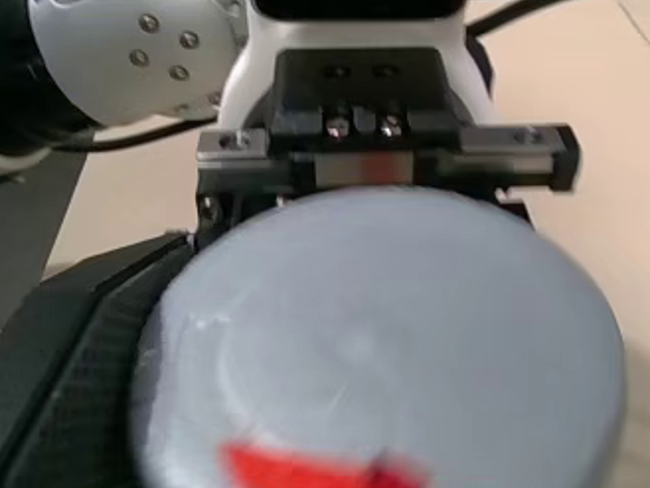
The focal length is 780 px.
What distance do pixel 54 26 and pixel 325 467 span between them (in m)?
0.203

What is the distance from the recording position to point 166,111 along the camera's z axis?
0.846 ft

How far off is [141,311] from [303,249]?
1.8cm

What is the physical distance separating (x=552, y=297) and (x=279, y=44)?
0.103 metres

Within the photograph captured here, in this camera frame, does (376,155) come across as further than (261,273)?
Yes

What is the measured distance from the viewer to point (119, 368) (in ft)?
0.248

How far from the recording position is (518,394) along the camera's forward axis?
7.1 cm

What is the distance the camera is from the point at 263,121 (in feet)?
0.547

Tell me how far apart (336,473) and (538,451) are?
18 millimetres

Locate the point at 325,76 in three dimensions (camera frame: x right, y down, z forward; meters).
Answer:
(0.000, -0.034, 0.158)

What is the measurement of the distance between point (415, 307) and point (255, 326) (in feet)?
0.052

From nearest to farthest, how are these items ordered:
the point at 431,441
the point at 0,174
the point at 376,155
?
the point at 431,441 → the point at 376,155 → the point at 0,174

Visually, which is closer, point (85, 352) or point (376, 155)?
point (85, 352)

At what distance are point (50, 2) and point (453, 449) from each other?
20.8cm

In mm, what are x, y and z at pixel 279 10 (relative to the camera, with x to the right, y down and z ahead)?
(-9, -47, 156)

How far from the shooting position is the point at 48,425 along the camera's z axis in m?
0.064

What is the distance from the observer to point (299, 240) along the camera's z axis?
8.6 cm

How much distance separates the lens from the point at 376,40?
16.3cm

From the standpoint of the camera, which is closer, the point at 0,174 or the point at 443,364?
the point at 443,364

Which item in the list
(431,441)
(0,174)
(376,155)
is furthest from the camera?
(0,174)

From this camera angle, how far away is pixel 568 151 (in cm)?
14.7

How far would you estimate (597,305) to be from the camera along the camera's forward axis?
0.081 metres

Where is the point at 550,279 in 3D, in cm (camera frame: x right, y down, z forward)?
(2.4, 0.4, 8.1)
